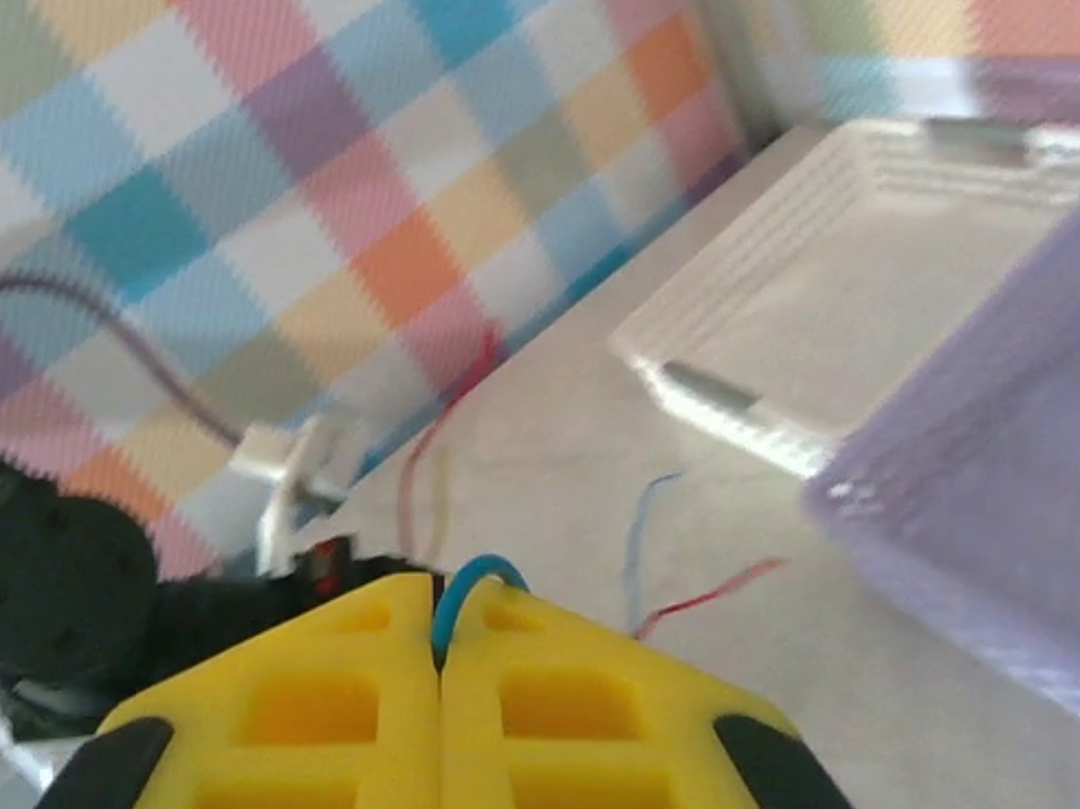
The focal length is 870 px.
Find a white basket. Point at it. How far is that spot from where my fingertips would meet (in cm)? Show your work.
Where the fingertips would meet: at (439, 623), depth ~ 9.3 cm
White basket: at (775, 344), depth ~ 66.4 cm
Forward = object depth - fingertip depth = 66.4 - 9.3 = 57.1 cm
Right of the fingertips ~ 26.8 cm
Down from the fingertips ~ 0.1 cm
Total distance = sqrt(forward**2 + right**2 + down**2) = sqrt(57.1**2 + 26.8**2 + 0.1**2) = 63.1 cm
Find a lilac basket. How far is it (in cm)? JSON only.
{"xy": [979, 502], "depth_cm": 48.6}
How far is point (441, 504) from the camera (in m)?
0.721
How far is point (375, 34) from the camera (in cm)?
75.2
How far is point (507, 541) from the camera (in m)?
0.650
